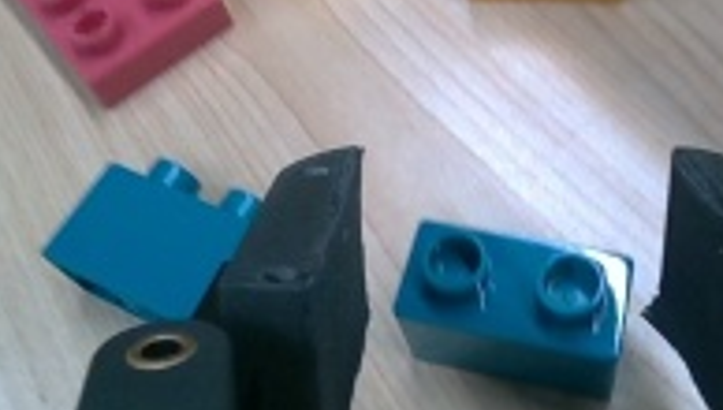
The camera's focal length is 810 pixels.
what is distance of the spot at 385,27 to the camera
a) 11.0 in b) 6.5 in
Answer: b)
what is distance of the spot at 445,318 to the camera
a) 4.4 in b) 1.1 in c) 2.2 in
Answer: a)
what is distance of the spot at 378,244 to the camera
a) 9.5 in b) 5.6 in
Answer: b)
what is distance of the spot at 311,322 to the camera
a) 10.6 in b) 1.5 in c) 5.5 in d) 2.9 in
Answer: d)
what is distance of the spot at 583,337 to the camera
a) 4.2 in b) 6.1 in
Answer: a)
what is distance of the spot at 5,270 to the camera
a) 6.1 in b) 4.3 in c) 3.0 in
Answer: a)
